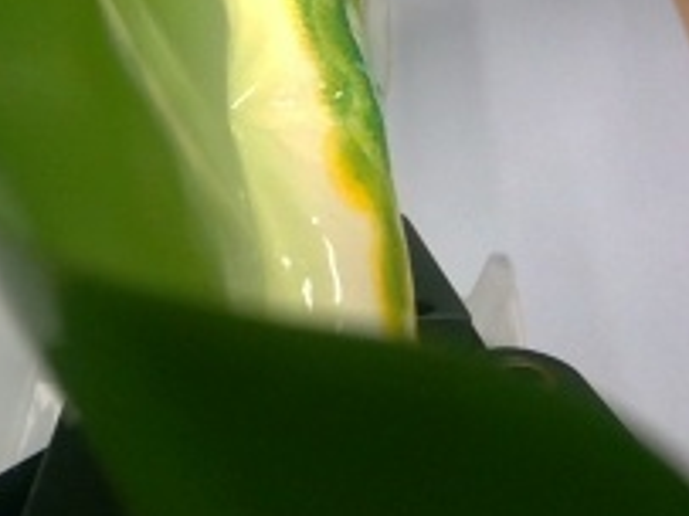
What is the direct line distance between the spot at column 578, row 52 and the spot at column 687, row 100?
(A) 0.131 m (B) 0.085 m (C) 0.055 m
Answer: C
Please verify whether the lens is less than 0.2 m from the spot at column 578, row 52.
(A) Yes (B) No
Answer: B
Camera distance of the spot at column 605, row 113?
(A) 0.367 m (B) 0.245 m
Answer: A
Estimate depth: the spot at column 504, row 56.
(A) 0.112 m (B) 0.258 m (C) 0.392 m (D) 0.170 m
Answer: C
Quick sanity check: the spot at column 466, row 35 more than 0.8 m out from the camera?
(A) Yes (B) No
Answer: B
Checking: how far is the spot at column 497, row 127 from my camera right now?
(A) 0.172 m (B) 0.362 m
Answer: B
